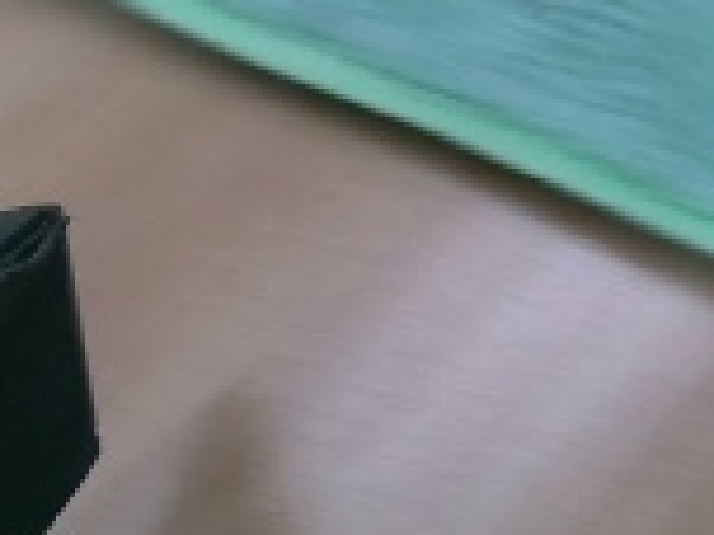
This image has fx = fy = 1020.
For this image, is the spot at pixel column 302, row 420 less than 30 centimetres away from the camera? yes
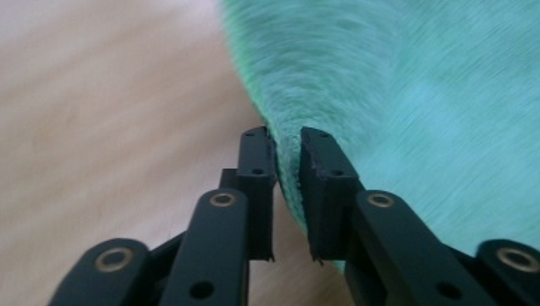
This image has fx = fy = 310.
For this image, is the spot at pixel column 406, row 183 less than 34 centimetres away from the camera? yes
